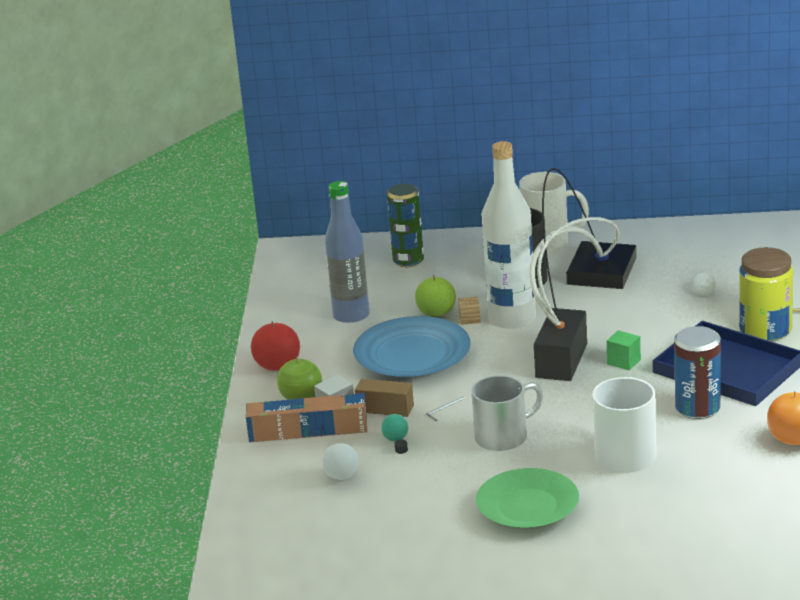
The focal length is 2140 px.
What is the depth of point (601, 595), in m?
2.759
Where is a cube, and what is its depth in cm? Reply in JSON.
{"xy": [469, 310], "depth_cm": 337.9}
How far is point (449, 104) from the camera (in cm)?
365.2
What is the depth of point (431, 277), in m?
3.413
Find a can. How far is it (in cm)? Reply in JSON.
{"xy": [405, 225], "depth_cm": 352.8}
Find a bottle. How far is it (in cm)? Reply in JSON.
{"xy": [507, 247], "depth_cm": 329.8}
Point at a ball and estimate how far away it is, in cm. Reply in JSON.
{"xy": [394, 427], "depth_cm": 308.7}
